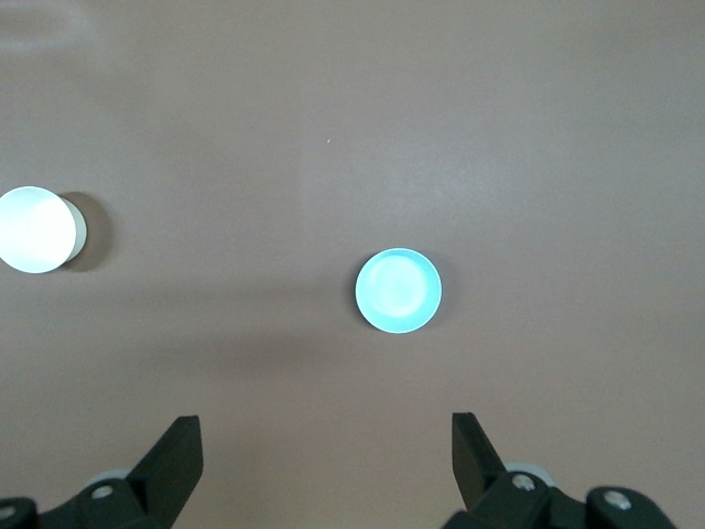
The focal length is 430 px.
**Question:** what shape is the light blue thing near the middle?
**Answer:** round, like a disc

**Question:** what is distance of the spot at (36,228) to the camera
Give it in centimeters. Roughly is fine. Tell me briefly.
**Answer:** 61 cm or so.

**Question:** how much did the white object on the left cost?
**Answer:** Can't tell its price from a photo.

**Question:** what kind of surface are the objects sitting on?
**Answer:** a plain greyish-beige flat surface

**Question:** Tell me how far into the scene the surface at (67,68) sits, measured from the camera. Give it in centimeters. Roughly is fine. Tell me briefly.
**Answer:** Around 61 cm.

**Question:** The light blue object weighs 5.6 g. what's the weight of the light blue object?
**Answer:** 5.6 g

